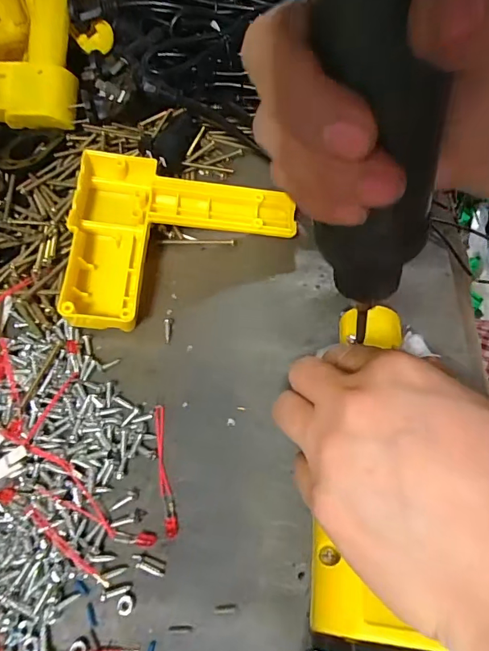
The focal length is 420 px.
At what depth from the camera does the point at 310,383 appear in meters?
0.180

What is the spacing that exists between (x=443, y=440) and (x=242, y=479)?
11.5 cm

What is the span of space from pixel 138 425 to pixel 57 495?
5.0 cm

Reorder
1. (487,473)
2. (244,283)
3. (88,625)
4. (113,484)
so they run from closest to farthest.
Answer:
(487,473)
(88,625)
(113,484)
(244,283)

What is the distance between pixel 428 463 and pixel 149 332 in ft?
0.586

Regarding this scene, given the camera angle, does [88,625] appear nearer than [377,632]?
No

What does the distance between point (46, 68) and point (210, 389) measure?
0.306 m

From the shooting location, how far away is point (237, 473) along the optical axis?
22.6cm

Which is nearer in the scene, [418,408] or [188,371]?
[418,408]

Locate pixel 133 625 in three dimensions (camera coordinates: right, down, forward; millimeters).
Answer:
(-48, 130, 196)

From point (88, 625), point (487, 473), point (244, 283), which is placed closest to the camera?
point (487, 473)

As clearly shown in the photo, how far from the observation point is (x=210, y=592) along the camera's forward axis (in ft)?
0.659

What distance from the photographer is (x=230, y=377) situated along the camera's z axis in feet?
0.812

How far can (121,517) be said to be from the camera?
0.706ft

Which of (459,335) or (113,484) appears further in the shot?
(459,335)

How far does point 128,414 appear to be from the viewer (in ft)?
0.781

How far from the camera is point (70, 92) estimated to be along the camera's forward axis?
1.143 ft

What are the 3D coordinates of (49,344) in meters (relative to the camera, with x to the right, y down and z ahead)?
(-0.119, 0.011, 0.259)

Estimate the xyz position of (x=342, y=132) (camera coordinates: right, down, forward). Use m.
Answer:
(0.026, -0.051, 0.107)

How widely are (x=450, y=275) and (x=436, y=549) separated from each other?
18.6 centimetres

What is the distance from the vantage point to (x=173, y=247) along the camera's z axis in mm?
297

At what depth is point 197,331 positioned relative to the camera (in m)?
0.264

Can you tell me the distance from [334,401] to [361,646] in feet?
0.253
